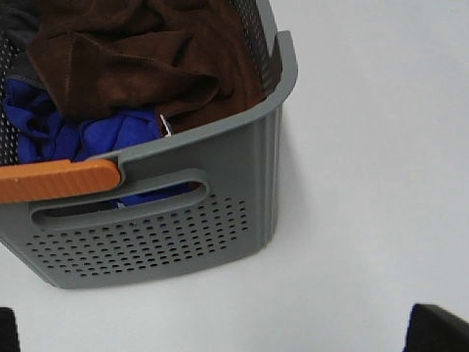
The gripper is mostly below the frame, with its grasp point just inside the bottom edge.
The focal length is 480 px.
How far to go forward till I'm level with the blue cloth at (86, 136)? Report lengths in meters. 0.357 m from the fingertips.
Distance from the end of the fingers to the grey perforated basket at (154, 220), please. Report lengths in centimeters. The fingertips are 23.7 cm from the grey perforated basket at (154, 220).
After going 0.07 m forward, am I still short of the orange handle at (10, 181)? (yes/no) Yes.
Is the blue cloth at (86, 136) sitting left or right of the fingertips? It's left for the blue cloth at (86, 136).
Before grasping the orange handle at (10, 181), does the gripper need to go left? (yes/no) Yes.
